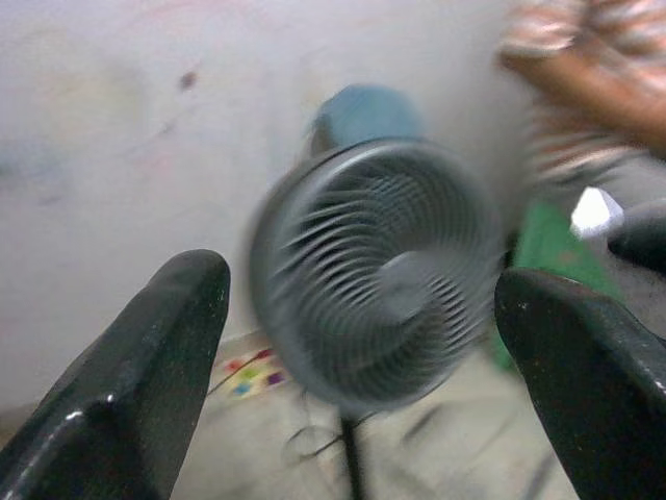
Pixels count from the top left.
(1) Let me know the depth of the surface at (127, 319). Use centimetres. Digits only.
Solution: 6.7
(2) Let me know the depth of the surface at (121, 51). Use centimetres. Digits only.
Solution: 98.5
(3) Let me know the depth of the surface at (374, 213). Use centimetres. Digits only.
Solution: 37.3
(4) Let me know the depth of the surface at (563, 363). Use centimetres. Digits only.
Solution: 7.6
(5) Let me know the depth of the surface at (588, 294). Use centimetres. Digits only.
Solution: 7.7
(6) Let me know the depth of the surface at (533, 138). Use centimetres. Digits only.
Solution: 95.6
